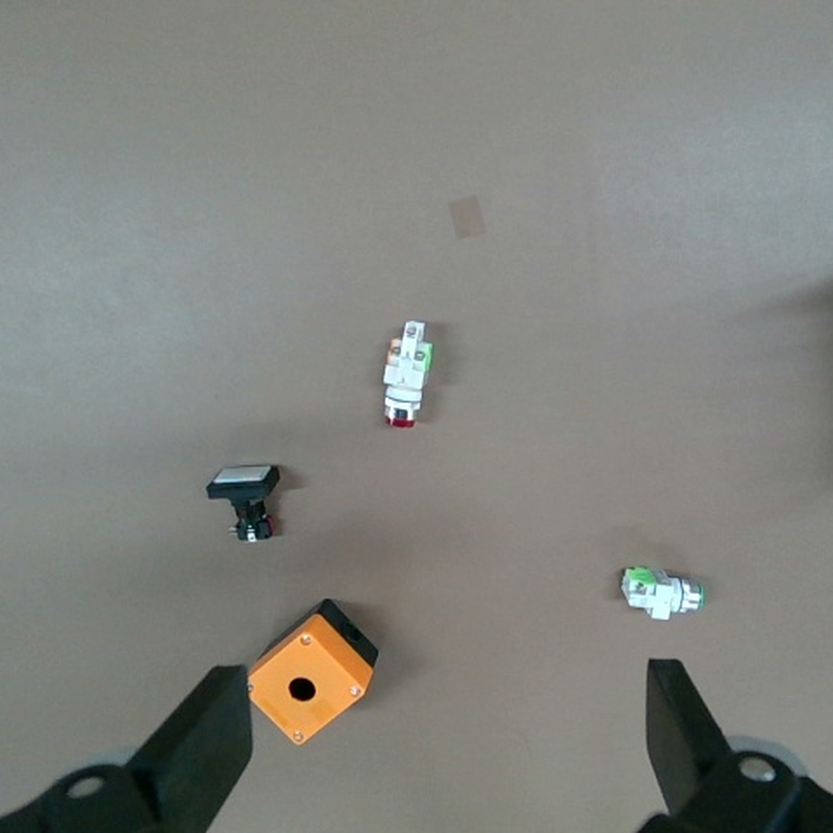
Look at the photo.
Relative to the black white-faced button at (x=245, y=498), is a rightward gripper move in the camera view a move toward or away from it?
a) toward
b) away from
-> b)
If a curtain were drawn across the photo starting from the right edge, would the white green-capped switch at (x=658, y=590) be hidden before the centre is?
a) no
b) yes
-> b)
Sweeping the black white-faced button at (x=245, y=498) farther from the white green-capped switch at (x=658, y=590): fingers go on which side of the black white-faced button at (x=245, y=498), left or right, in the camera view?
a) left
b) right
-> b)
